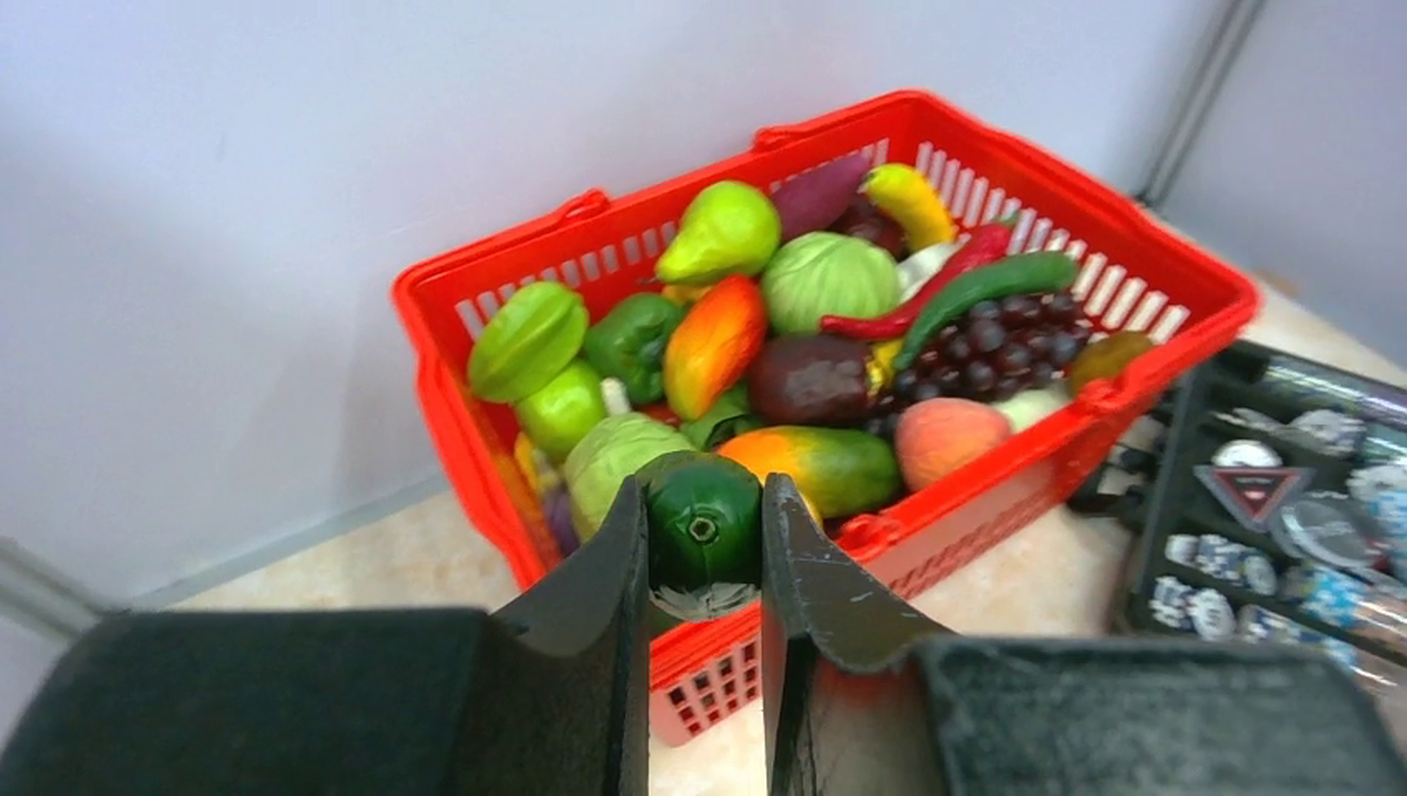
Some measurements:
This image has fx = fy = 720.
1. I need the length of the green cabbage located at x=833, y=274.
9.4 cm.
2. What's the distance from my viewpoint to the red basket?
46.1 cm.
